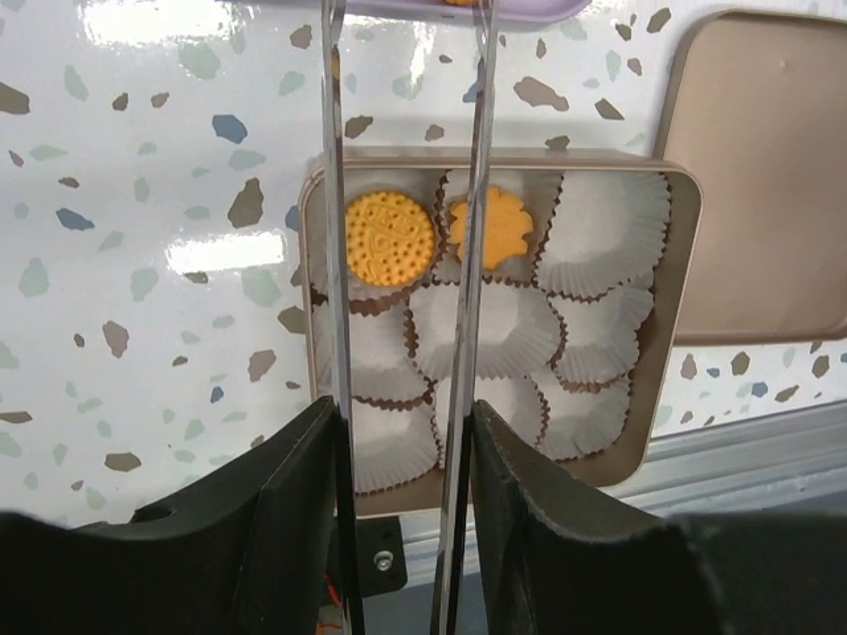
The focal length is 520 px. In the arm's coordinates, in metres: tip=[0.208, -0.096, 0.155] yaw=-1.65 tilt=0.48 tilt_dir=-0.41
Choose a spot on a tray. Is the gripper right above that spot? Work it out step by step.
Tray: at (755, 119)
Spot straight below the gripper: (372, 282)
Offset right in the image: about 0.219 m
Offset up in the image: about 0.078 m
Image right, in the arm's axes = (cos(yaw), sin(yaw)) = (cos(-1.65), sin(-1.65)) = (-0.079, -0.997)
Image up, in the arm's axes = (-sin(yaw), cos(yaw)) = (0.997, -0.079)
Move = offset right * image right + offset up * image up = 0.219 * (-0.079, -0.997) + 0.078 * (0.997, -0.079) = (0.060, -0.225) m
New position = tip + move = (0.208, -0.096) + (0.060, -0.225) = (0.268, -0.321) m
Distance to move = sqrt(0.060^2 + (-0.225)^2) = 0.233 m
Lined up (within 0.02 m)? 0.233 >= 0.02, so no
